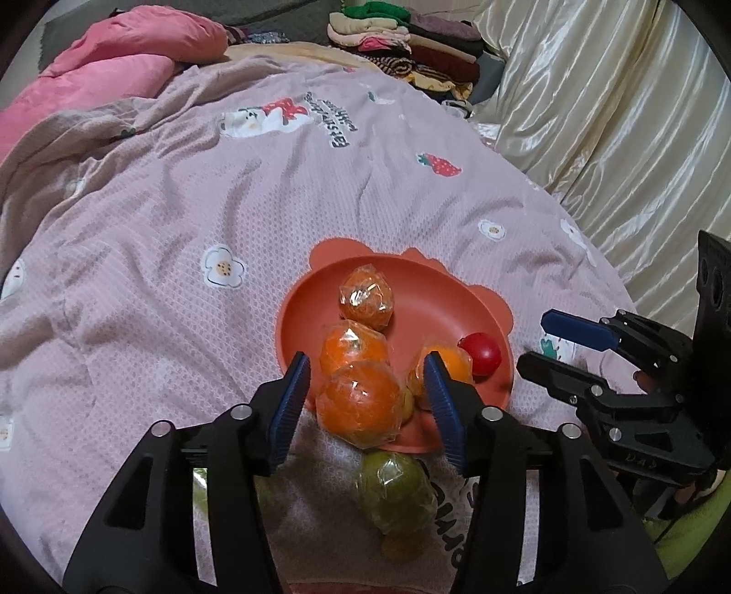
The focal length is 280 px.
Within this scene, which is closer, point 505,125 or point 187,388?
point 187,388

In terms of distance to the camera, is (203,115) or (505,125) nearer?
(203,115)

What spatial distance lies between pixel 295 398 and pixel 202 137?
1.073 ft

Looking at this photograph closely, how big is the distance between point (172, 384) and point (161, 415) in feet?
0.065

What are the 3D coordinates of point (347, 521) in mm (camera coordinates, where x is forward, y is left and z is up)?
(117, 10, -126)

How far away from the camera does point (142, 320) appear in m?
0.125

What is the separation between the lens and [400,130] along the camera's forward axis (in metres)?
0.403

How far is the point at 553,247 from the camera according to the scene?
298 mm

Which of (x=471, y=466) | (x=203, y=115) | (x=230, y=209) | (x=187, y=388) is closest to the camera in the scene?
(x=471, y=466)

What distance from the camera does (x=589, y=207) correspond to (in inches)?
42.96

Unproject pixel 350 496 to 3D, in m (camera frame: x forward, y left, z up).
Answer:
(0.126, 0.008, -0.113)

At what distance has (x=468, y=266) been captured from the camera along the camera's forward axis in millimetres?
241

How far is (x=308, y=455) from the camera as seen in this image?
0.436 feet

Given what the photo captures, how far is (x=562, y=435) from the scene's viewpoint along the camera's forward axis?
6.0 cm

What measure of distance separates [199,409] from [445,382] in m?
0.127

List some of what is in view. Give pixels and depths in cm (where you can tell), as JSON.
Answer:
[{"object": "wrapped green fruit", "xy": [395, 494], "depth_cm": 11.2}, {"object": "cream satin curtain", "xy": [617, 137]}, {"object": "orange-red plate", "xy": [457, 293], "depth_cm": 20.6}, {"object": "red tomato", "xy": [481, 354], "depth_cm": 16.8}]

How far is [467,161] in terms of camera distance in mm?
397

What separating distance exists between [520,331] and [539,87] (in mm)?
1487
